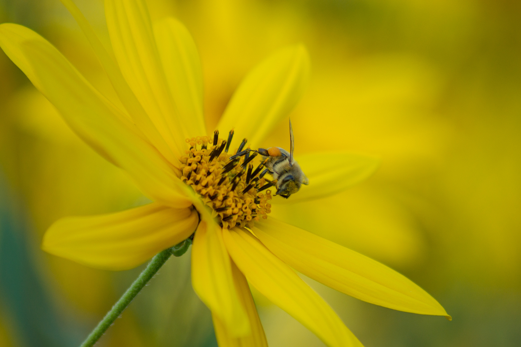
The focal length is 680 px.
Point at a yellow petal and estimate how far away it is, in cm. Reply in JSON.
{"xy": [345, 270], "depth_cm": 11.4}
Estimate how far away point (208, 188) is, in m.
0.118
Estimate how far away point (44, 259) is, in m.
0.154
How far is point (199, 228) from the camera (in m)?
0.109
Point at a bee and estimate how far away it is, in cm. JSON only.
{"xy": [281, 167], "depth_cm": 12.3}
